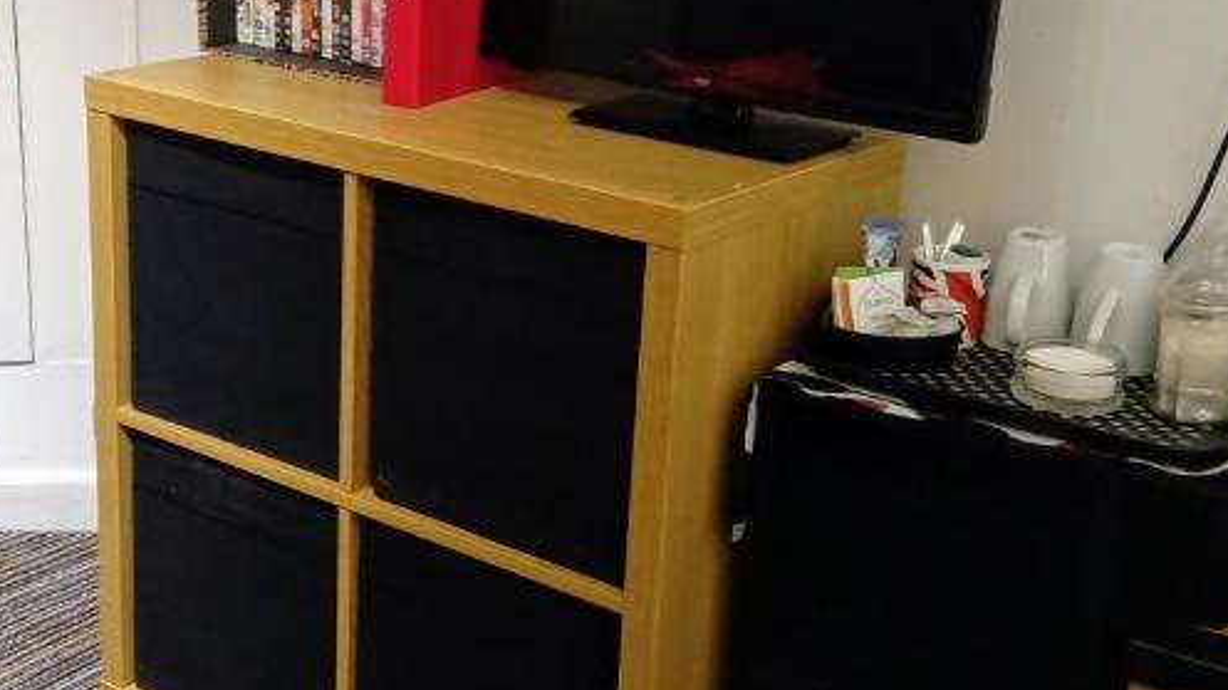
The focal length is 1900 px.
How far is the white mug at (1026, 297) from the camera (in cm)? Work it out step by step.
Endpoints: (1027, 226), (1015, 352)
Physical size ≈ 13.5 cm
Size in the image = √((1027 - 1015)² + (352 - 226)²) = 127 px
Distance = focal length · physical size / size in the image = 1900 · 13.5 / 127 = 202.0 cm
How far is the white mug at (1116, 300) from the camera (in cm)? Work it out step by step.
Endpoints: (1141, 243), (1123, 373)
Physical size ≈ 13.4 cm
Size in the image = √((1141 - 1123)² + (373 - 243)²) = 131 px
Distance = focal length · physical size / size in the image = 1900 · 13.4 / 131 = 194.4 cm
